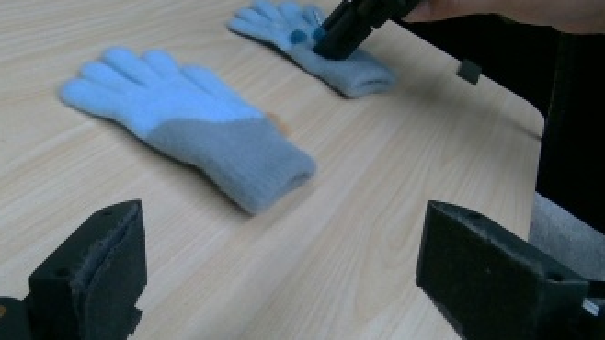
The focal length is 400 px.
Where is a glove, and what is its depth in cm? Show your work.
Position in the image: (171, 102)
Edges: (95, 61), (301, 184)
Apparent size = √((301 - 95)² + (184 - 61)²) = 240 px
Real size ≈ 13.3 cm
Depth = focal length · real size / apparent size = 400 · 13.3 / 240 = 22.2 cm
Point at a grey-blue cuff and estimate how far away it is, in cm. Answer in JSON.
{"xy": [249, 158], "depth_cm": 18.8}
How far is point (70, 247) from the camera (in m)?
0.07
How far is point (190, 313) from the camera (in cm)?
15.1
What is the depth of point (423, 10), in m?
0.26
